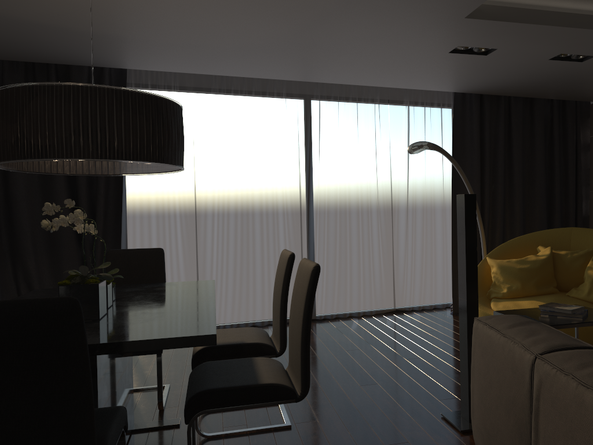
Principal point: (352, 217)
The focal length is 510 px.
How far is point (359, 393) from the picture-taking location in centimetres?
332

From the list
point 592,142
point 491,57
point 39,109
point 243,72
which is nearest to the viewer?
point 39,109

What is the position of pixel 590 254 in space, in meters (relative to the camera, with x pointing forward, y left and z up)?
(4.34, -2.03, -0.32)

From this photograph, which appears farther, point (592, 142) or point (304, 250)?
point (592, 142)

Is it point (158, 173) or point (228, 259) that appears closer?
point (158, 173)

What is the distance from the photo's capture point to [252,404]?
207cm

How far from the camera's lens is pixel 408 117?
5.97m

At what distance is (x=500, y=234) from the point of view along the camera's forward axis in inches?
238

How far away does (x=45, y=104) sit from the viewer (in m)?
2.02

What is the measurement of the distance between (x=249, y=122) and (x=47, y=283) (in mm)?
2439

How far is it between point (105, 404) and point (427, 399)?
1868mm

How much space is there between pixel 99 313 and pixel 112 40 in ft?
8.29

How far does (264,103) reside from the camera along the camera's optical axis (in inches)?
214

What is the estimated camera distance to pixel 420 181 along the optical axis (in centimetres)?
606

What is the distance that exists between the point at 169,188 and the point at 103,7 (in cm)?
216

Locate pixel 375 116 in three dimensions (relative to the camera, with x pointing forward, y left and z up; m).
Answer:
(5.89, -0.27, 1.17)

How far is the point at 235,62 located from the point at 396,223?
262cm

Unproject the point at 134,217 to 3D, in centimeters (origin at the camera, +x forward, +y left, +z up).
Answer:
(495, 212, 0)

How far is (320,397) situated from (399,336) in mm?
1705

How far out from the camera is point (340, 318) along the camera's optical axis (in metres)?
5.70

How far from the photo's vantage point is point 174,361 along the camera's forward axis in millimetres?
4149

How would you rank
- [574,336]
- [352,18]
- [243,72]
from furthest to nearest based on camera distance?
[243,72], [574,336], [352,18]
